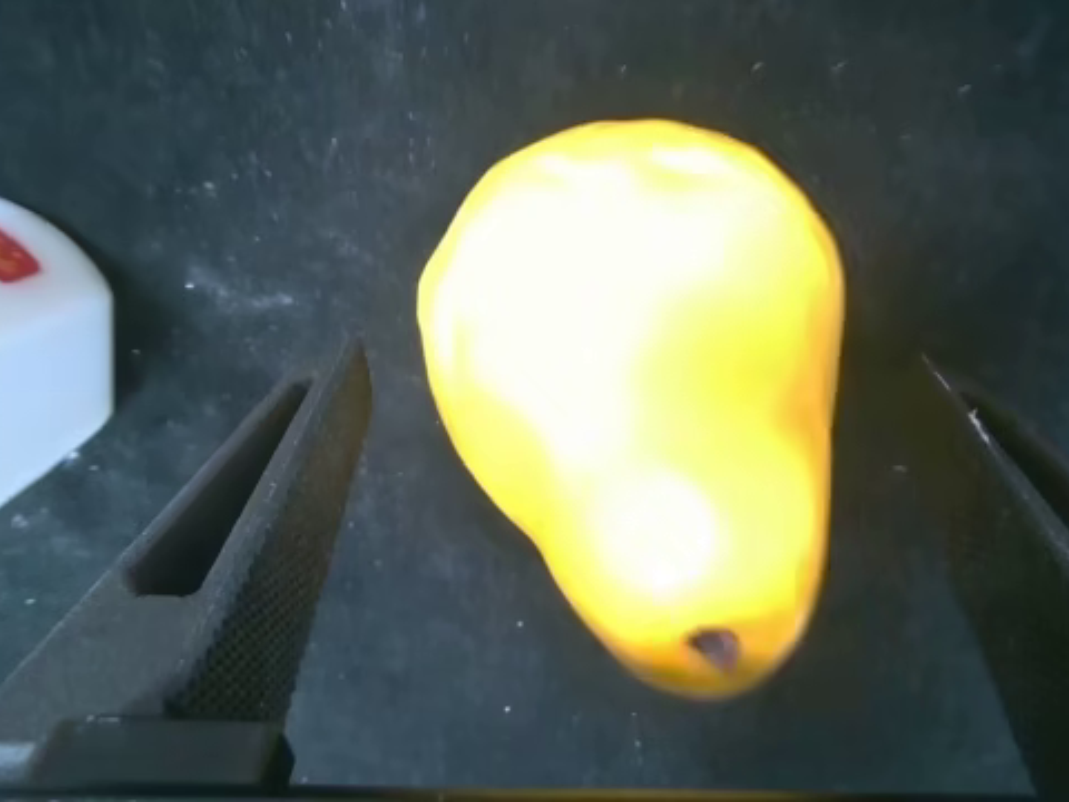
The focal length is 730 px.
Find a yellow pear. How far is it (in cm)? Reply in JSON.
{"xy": [635, 382], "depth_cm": 8.2}
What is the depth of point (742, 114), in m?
0.130
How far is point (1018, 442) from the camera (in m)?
0.100
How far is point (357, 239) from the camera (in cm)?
14.0
